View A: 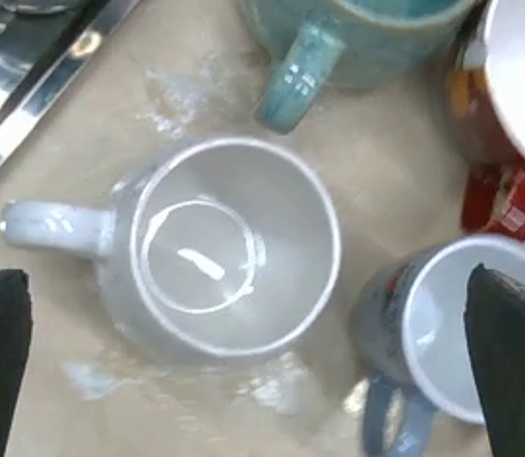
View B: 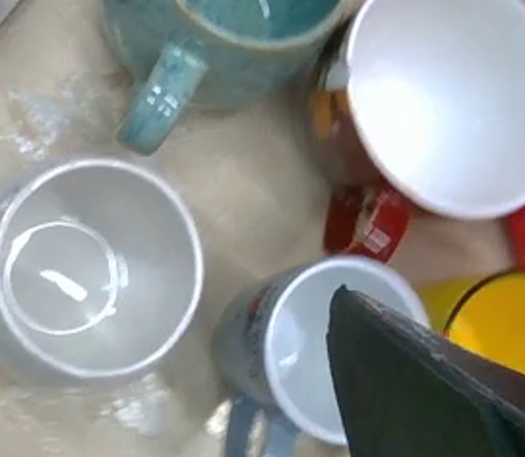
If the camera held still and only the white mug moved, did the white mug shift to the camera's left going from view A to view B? Yes.
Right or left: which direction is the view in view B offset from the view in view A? Right.
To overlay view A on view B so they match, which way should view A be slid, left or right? Left.
